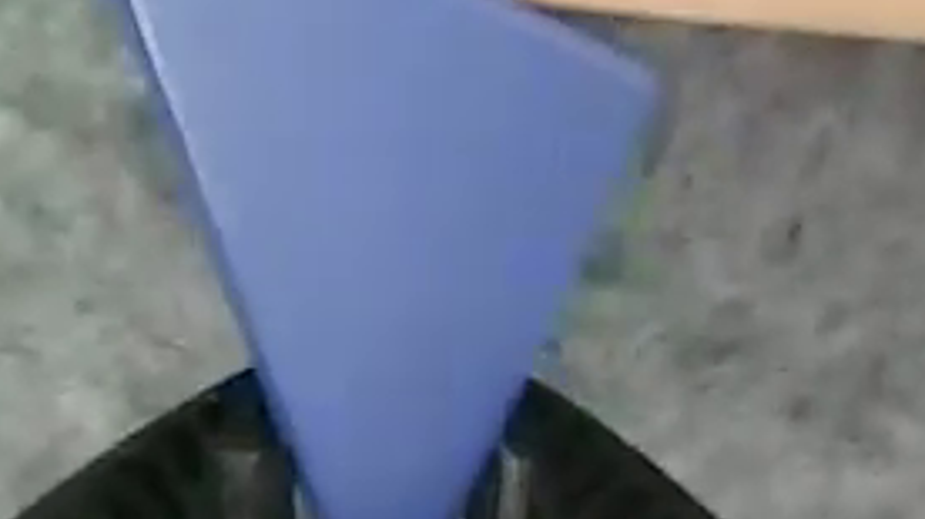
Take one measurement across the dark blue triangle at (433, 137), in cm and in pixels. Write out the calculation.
Actual span ≈ 3.4 cm
Edges: (206, 223), (635, 61)
Apparent span = √((635 - 206)² + (223 - 61)²) = 459 px
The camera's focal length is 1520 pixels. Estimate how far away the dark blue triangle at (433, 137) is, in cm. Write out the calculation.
Depth = focal length × actual span / apparent span = 1520 × 3.4 / 459 = 11.3 cm
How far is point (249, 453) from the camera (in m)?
0.114
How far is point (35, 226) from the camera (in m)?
0.125
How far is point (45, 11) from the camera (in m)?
0.118
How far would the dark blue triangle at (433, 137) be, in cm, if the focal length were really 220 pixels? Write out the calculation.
Depth = focal length × actual span / apparent span = 220 × 3.4 / 459 = 1.6 cm
